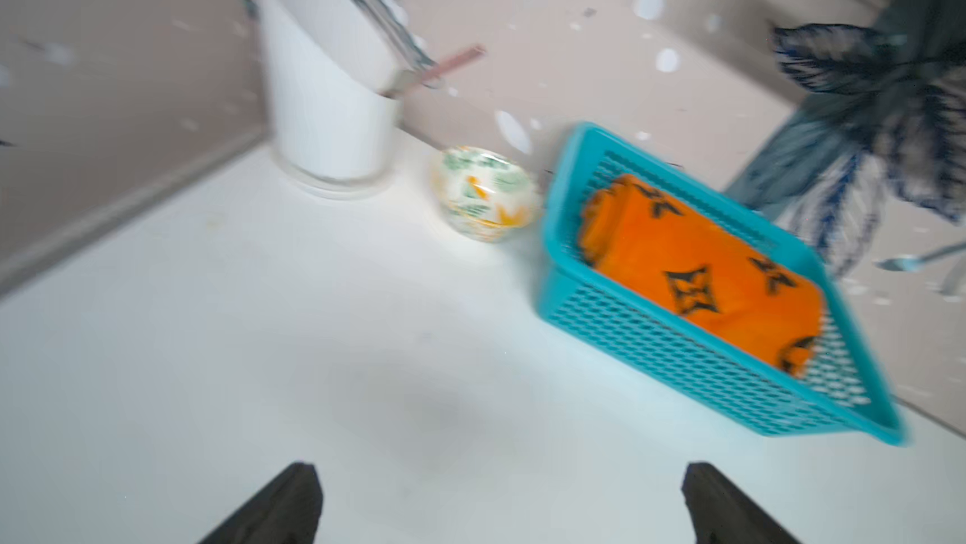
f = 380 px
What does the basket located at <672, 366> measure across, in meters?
0.348 meters
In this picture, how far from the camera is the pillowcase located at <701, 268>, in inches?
15.8 inches
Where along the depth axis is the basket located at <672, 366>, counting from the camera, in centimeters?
36.1 centimeters
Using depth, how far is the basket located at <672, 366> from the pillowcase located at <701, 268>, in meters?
0.108 meters
